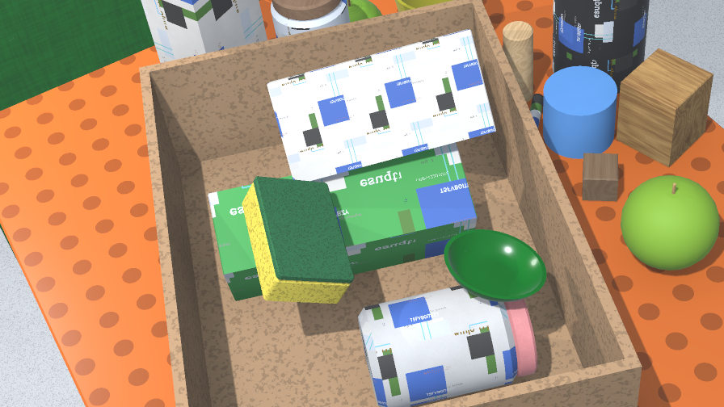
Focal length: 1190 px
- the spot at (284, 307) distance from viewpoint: 97.3 cm.
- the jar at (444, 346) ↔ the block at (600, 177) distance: 24.2 cm.
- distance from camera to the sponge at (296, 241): 86.1 cm.
